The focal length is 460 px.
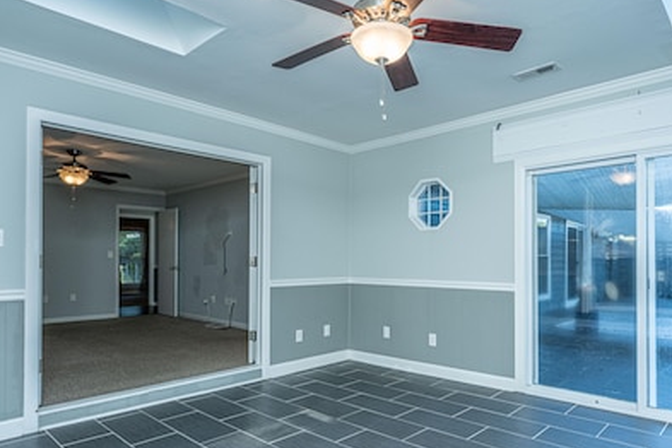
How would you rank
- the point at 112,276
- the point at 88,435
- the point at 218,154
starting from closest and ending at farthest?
the point at 88,435 → the point at 218,154 → the point at 112,276

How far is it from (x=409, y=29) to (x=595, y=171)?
7.96ft

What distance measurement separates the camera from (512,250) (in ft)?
13.0

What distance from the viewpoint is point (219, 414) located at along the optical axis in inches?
133

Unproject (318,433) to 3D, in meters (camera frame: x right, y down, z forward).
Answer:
(-0.11, 1.42, 2.98)

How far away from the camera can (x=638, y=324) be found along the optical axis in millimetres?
3281

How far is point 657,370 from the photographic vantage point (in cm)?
320

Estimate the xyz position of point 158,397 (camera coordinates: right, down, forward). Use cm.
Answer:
(-144, 142, 367)

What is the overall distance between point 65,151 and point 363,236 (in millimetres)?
3972

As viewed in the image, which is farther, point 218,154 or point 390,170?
point 390,170

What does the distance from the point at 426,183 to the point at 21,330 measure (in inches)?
142

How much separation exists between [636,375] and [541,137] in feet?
6.62

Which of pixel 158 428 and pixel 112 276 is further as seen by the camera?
pixel 112 276

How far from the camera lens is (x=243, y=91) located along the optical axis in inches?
149

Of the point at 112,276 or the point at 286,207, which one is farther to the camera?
the point at 112,276

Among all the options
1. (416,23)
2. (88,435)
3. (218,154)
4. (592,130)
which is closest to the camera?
(416,23)

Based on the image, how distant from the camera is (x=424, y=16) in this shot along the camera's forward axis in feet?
8.61

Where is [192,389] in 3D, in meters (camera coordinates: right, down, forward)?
(-1.23, 1.43, 3.88)

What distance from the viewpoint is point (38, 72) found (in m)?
3.29

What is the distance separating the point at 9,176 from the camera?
122 inches

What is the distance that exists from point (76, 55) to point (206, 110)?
1111mm

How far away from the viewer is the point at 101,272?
334 inches

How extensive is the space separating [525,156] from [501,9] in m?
1.69
